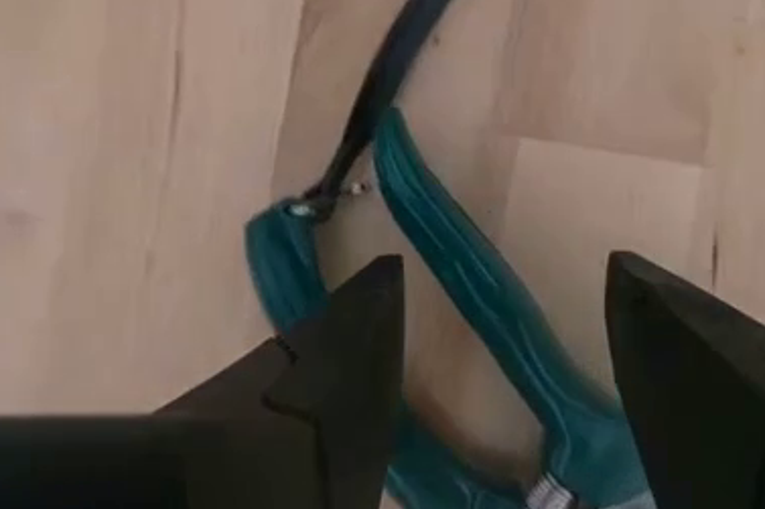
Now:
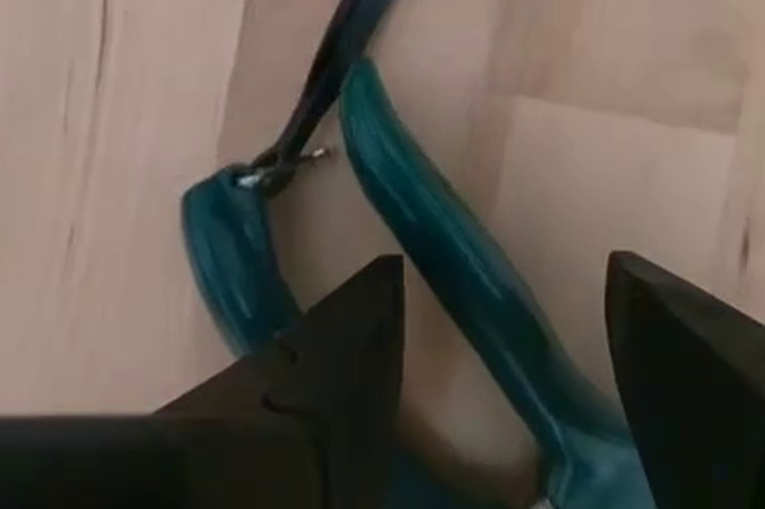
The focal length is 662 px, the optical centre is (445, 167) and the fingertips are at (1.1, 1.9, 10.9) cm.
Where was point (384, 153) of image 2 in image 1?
[409, 183]
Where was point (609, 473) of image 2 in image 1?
[604, 448]
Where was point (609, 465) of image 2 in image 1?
[605, 441]
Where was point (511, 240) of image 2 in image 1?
[516, 255]
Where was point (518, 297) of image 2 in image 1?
[522, 301]
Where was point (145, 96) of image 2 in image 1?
[211, 143]
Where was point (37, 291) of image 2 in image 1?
[121, 305]
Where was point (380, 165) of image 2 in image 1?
[405, 193]
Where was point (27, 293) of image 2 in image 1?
[113, 307]
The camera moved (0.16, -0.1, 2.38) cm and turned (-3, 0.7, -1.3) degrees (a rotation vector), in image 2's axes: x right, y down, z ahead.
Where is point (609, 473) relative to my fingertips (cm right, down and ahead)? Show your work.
Match in image 1: (604, 448)
Lens distortion: small
Corrected for the turn = (604, 448) rotated by (3, -0.7, 1.3) degrees = (586, 411)
Disparity in y = 411 - 473 = -62 px
Pixels from centre = 411 - 167 = 244 px
Depth = (focal length * move down - pixels from centre * move ahead) / disparity = (662 * (-0.1) - 244 * 2.38) / (-62) = (-66.2 - 580.72) / (-62) = -646.92 / (-62) = 10.4 cm
Right of the camera = (x - centre x) * depth / focal length = (609 - 445) * 10.4 / 662 = 2.6 cm
Down from the camera = (y - centre y) * depth / focal length = (473 - 167) * 10.4 / 662 = 4.8 cm
From the fingertips = (right, down, depth) - fingertips = (2.6, 4.8, 10.4) - (1.1, 1.9, 10.9) = (1.5, 2.9, -0.5) cm
Between the fingers? no
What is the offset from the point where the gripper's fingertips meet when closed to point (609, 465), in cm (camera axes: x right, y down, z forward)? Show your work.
Match in image 1: (605, 441)
Lens distortion: small
Corrected for the turn = (605, 441) rotated by (3, -0.7, 1.3) degrees = (588, 404)
Disparity in y = 404 - 465 = -61 px
Pixels from centre = 404 - 167 = 237 px
Depth = (focal length * move down - pixels from centre * move ahead) / disparity = (662 * (-0.1) - 237 * 2.38) / (-61) = (-66.2 - 564.06) / (-61) = -630.26 / (-61) = 10.3 cm
Right of the camera = (x - centre x) * depth / focal length = (609 - 445) * 10.3 / 662 = 2.6 cm
Down from the camera = (y - centre y) * depth / focal length = (465 - 167) * 10.3 / 662 = 4.6 cm
From the fingertips = (right, down, depth) - fingertips = (2.6, 4.6, 10.3) - (1.1, 1.9, 10.9) = (1.5, 2.7, -0.6) cm
Between the fingers? no
